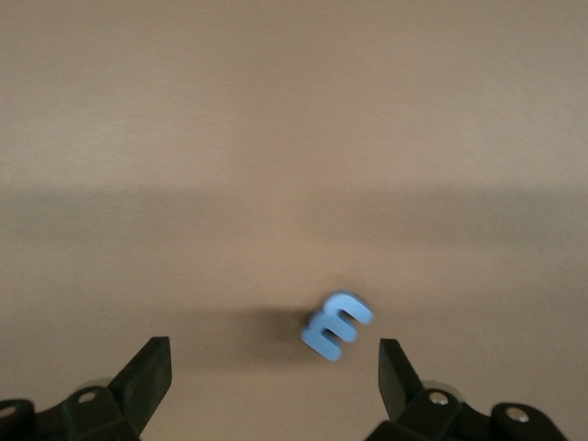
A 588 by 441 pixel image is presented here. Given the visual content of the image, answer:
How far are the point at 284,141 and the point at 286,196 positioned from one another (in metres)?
0.03

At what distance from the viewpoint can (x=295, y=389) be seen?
0.681 feet

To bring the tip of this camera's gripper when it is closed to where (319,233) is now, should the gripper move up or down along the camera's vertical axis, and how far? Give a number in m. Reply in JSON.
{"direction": "up", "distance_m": 0.057}

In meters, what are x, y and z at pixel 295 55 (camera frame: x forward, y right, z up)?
(0.186, -0.001, 0.089)

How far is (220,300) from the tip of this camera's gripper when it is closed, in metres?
0.05

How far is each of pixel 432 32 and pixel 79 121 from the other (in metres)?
0.19

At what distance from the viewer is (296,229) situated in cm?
19.6

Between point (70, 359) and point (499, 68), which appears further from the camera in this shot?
point (70, 359)

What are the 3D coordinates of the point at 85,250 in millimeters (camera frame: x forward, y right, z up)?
(201, -120, -15)

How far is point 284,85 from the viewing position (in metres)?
0.19

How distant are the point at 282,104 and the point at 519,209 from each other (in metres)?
0.14

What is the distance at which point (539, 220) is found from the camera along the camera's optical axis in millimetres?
192

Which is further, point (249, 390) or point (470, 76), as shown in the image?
point (249, 390)

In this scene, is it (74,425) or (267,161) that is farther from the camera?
(267,161)

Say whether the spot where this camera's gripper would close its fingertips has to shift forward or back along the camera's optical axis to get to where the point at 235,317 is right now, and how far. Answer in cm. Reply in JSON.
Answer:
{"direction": "forward", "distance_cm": 3.9}

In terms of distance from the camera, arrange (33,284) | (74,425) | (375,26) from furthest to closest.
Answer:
(33,284), (375,26), (74,425)

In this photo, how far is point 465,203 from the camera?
0.19m

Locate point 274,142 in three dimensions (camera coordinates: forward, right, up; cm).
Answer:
(19.1, -1.2, 4.4)

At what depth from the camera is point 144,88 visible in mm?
190

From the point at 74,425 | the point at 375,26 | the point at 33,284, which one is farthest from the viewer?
the point at 33,284

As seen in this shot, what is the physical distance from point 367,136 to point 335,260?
0.07 meters

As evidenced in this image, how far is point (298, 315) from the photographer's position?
202 millimetres

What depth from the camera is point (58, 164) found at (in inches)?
7.71

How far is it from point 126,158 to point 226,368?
132mm

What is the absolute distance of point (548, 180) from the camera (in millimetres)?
190

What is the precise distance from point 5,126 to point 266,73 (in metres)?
0.15

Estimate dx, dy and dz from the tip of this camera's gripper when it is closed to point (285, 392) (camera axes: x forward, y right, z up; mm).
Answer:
(44, 3, -37)
